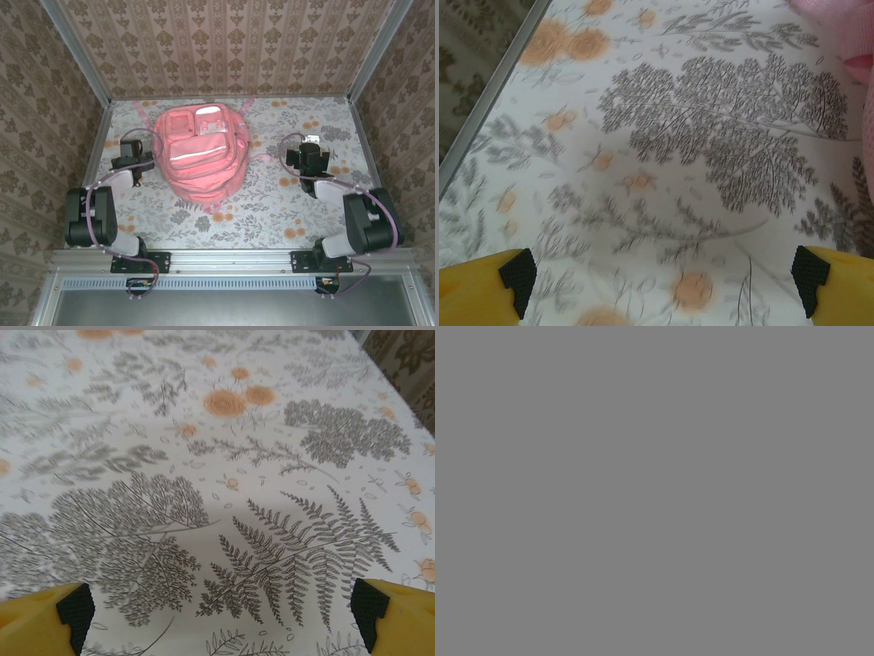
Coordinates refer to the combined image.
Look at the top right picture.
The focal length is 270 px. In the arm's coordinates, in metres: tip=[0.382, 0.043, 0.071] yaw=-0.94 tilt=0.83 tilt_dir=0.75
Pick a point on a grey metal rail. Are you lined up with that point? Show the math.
Grey metal rail: pixel (487, 112)
Where the gripper would land if it went straight down: (677, 261)
Offset right in the picture ≈ -0.141 m
Offset up in the picture ≈ 0.109 m
Picture right, in the arm's axes = (cos(yaw), sin(yaw)) = (cos(-0.94), sin(-0.94)) = (0.590, -0.808)
Picture up, in the arm's axes = (-sin(yaw), cos(yaw)) = (0.808, 0.590)
Move = offset right × picture right + offset up × picture up = -0.141 × (0.590, -0.808) + 0.109 × (0.808, 0.590) = (0.005, 0.178) m
Goal = tip + move = (0.382, 0.043) + (0.005, 0.178) = (0.387, 0.221) m
Distance to move = √(0.005² + 0.178²) = 0.178 m
Lined up (within 0.02 m)? 0.178 ≥ 0.02, so no
